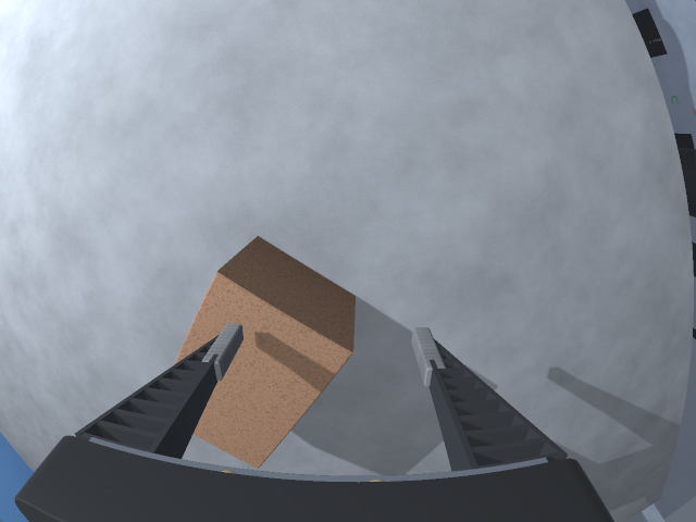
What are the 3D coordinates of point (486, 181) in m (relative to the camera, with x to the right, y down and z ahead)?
(0.090, -0.052, 0.214)

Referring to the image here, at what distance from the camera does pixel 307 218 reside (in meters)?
0.226

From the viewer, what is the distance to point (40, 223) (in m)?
0.233

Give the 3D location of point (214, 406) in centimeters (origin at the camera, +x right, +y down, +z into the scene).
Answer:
(-7.8, 8.5, 18.5)

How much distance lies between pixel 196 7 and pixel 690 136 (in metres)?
0.770

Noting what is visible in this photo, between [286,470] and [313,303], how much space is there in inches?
8.35

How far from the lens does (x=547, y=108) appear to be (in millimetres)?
197

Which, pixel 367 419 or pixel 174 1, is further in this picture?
pixel 367 419

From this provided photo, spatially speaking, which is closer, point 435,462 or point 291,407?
point 291,407

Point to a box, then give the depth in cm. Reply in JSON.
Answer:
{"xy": [274, 347], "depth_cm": 17.1}

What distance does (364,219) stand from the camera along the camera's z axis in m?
0.225

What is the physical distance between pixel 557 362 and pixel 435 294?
13.2 cm

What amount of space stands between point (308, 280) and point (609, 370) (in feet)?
0.935

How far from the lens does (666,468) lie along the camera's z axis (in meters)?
0.314

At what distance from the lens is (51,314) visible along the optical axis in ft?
0.855

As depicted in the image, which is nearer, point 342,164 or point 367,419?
point 342,164

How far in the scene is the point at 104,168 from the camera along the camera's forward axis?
8.60 inches

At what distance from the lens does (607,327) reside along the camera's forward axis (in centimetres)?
24.4
